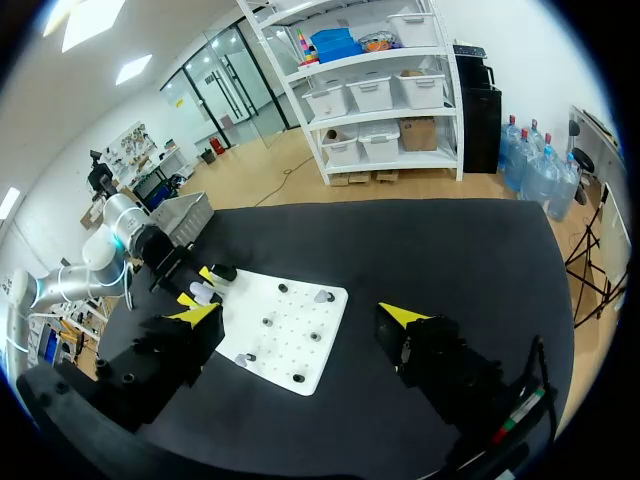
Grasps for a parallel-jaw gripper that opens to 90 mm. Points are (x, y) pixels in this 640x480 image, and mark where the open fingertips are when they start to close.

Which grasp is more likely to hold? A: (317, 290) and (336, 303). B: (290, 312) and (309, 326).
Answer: A

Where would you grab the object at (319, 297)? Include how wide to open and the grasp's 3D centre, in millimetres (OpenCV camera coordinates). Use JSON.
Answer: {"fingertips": [[322, 288], [325, 308]], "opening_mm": 32, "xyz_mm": [23, 92, 287]}

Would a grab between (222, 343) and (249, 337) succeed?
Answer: No

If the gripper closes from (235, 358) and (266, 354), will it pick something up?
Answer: Yes

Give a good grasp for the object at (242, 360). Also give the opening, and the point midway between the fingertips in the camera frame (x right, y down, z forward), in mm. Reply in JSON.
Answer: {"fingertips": [[242, 351], [259, 373]], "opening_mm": 47, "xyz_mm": [-79, 180, 249]}

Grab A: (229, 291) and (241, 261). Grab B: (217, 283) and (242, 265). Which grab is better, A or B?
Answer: A

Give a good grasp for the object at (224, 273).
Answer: [[223, 291], [237, 263]]

